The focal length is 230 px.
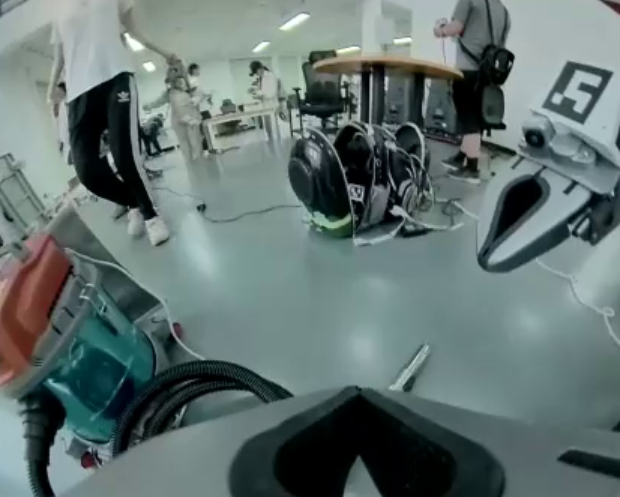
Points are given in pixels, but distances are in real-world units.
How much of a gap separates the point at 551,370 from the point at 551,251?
2.411 ft

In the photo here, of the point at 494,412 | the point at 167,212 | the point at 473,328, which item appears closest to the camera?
the point at 494,412

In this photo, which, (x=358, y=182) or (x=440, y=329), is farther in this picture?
(x=358, y=182)

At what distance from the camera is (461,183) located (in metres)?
1.450

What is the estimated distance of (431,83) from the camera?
2712mm

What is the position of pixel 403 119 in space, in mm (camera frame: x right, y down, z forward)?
(1461, -2217, 3384)

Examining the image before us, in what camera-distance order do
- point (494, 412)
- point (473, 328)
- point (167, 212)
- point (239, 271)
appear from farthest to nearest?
point (167, 212) > point (239, 271) > point (473, 328) > point (494, 412)

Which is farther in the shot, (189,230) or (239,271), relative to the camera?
(189,230)

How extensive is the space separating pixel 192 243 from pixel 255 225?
1.044 feet

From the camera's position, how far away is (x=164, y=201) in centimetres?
171.4

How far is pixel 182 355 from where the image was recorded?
0.577 metres

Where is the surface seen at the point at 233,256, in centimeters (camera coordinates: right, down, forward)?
(-32.0, 2.8, 95.1)

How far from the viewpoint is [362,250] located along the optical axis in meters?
0.881

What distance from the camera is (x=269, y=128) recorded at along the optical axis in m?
3.582

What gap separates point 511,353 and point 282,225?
103.6cm

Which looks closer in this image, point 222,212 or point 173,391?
point 173,391

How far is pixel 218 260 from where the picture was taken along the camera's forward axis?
3.077 ft

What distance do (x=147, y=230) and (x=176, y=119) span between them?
2.846 meters

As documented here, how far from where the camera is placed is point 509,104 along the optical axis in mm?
2218

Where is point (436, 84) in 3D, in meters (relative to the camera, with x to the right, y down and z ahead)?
(1.690, -2.461, 2.647)

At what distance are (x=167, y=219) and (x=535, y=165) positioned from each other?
1.680 meters

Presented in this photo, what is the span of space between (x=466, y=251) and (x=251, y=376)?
900 mm

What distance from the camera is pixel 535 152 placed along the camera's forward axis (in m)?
0.136
